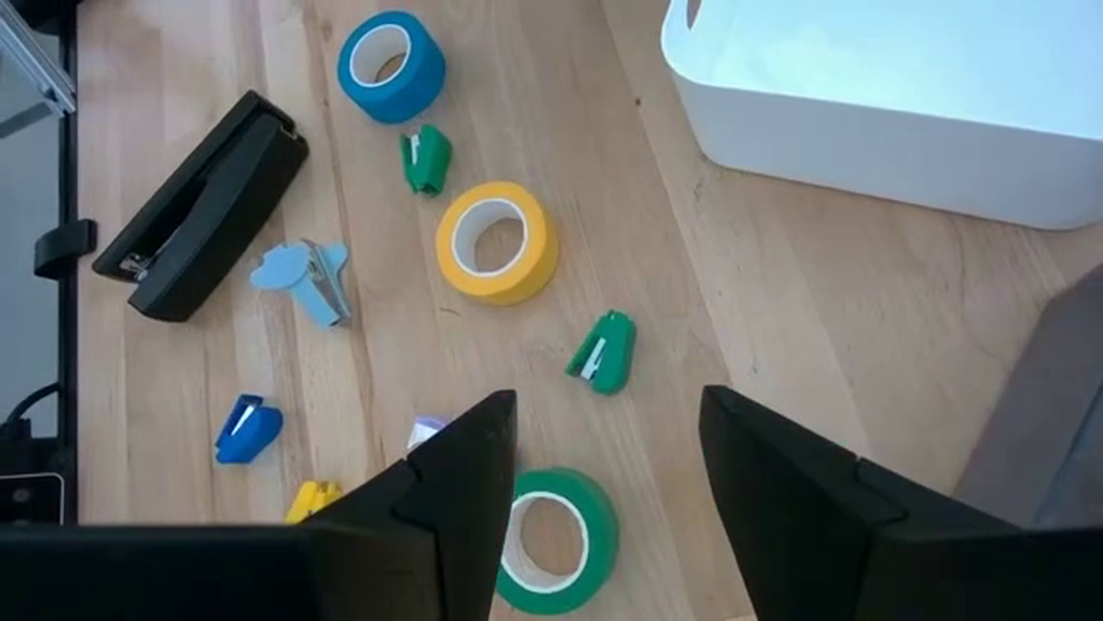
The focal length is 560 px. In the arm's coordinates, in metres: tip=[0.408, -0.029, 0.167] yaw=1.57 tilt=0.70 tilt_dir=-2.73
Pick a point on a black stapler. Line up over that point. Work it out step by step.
Black stapler: pixel (174, 250)
Going straight down, the gripper lands at: (690, 447)
Error right in the image: about -0.298 m
Error up in the image: about 0.117 m
Image right, in the arm's axes = (cos(yaw), sin(yaw)) = (cos(1.57), sin(1.57)) = (0.001, 1.000)
Image up, in the arm's axes = (-sin(yaw), cos(yaw)) = (-1.000, 0.001)
Move = error right * image right + error up * image up = -0.298 * (0.001, 1.000) + 0.117 * (-1.000, 0.001) = (-0.117, -0.298) m
Goal = tip + move = (0.408, -0.029) + (-0.117, -0.298) = (0.291, -0.327) m
Length of the move = sqrt((-0.117)^2 + (-0.298)^2) = 0.320 m
Already lined up (within 0.02 m)? 0.320 >= 0.02, so no
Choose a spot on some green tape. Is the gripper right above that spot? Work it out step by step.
Green tape: pixel (538, 592)
Going straight down, the gripper lands at: (690, 447)
Error right in the image: about -0.065 m
Error up in the image: about -0.062 m
Image right, in the arm's axes = (cos(yaw), sin(yaw)) = (cos(1.57), sin(1.57)) = (0.001, 1.000)
Image up, in the arm's axes = (-sin(yaw), cos(yaw)) = (-1.000, 0.001)
Move = error right * image right + error up * image up = -0.065 * (0.001, 1.000) + (-0.062) * (-1.000, 0.001) = (0.062, -0.065) m
Goal = tip + move = (0.408, -0.029) + (0.062, -0.065) = (0.470, -0.094) m
Length of the move = sqrt(0.062^2 + (-0.065)^2) = 0.090 m
Lined up (within 0.02 m)? 0.090 >= 0.02, so no
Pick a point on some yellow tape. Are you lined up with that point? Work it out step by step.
Yellow tape: pixel (495, 200)
Going straight down, the gripper lands at: (690, 447)
Error right in the image: about -0.089 m
Error up in the image: about 0.124 m
Image right, in the arm's axes = (cos(yaw), sin(yaw)) = (cos(1.57), sin(1.57)) = (0.001, 1.000)
Image up, in the arm's axes = (-sin(yaw), cos(yaw)) = (-1.000, 0.001)
Move = error right * image right + error up * image up = -0.089 * (0.001, 1.000) + 0.124 * (-1.000, 0.001) = (-0.124, -0.089) m
Goal = tip + move = (0.408, -0.029) + (-0.124, -0.089) = (0.284, -0.118) m
Length of the move = sqrt((-0.124)^2 + (-0.089)^2) = 0.153 m
Lined up (within 0.02 m)? 0.153 >= 0.02, so no
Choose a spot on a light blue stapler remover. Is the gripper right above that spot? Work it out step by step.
Light blue stapler remover: pixel (300, 268)
Going straight down, the gripper lands at: (690, 447)
Error right in the image: about -0.195 m
Error up in the image: about 0.093 m
Image right, in the arm's axes = (cos(yaw), sin(yaw)) = (cos(1.57), sin(1.57)) = (0.001, 1.000)
Image up, in the arm's axes = (-sin(yaw), cos(yaw)) = (-1.000, 0.001)
Move = error right * image right + error up * image up = -0.195 * (0.001, 1.000) + 0.093 * (-1.000, 0.001) = (-0.093, -0.195) m
Goal = tip + move = (0.408, -0.029) + (-0.093, -0.195) = (0.315, -0.224) m
Length of the move = sqrt((-0.093)^2 + (-0.195)^2) = 0.216 m
Lined up (within 0.02 m)? 0.216 >= 0.02, so no
